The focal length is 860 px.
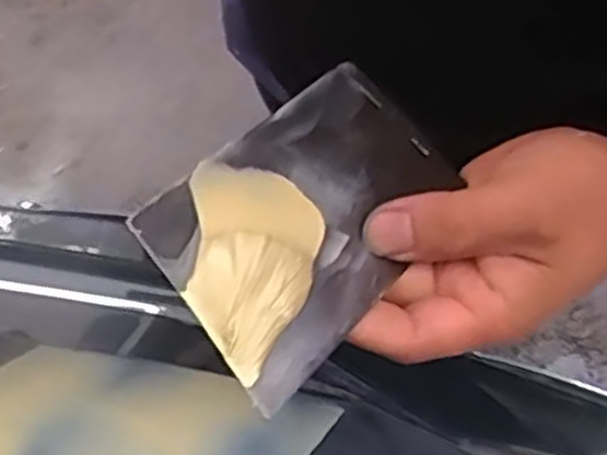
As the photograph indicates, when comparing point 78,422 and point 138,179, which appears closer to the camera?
point 78,422

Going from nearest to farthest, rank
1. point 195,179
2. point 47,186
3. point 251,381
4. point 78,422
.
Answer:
point 251,381 < point 195,179 < point 78,422 < point 47,186

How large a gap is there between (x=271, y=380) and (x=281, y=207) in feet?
0.205

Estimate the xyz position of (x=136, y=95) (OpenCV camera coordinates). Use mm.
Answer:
(-267, -210, 1375)

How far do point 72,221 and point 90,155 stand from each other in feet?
2.188

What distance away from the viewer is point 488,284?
29.2cm

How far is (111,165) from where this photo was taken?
1.350 metres

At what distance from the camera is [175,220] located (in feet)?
0.883

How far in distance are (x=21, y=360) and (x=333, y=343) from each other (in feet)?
0.490

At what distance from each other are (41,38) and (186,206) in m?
1.238

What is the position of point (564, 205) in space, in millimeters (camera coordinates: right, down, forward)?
(86, -7, 282)

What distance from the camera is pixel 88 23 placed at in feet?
4.552

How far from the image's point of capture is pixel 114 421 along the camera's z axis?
0.327 meters

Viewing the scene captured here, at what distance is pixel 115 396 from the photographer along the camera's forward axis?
34.0cm

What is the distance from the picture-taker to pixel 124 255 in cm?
69.9

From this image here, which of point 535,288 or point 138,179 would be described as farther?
point 138,179

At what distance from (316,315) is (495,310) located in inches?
2.44

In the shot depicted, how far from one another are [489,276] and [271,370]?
85mm

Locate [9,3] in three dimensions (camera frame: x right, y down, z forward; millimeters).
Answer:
(-490, -372, 1438)

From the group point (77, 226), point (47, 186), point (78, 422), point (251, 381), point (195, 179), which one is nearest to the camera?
point (251, 381)

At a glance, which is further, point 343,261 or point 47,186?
point 47,186

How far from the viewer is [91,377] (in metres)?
0.347

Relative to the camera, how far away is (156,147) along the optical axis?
1369mm
